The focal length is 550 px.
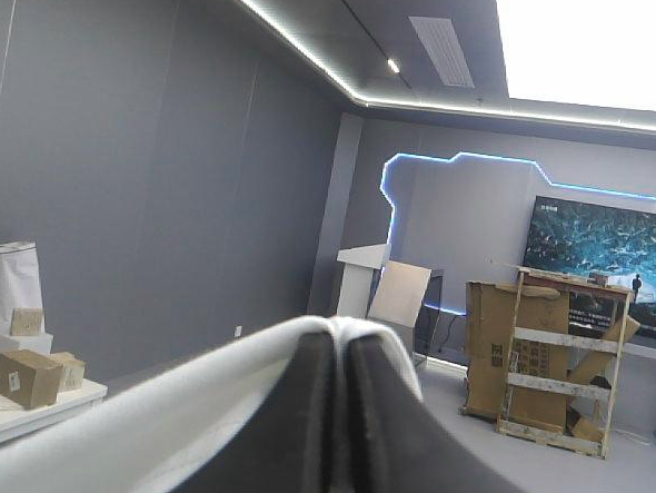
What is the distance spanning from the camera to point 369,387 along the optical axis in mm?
94

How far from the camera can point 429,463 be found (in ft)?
0.238

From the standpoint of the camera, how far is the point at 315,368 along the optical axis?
10.1 cm

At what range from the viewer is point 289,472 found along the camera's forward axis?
7.0 centimetres

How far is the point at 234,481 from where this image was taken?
0.068m

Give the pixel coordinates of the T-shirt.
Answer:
[177, 422]
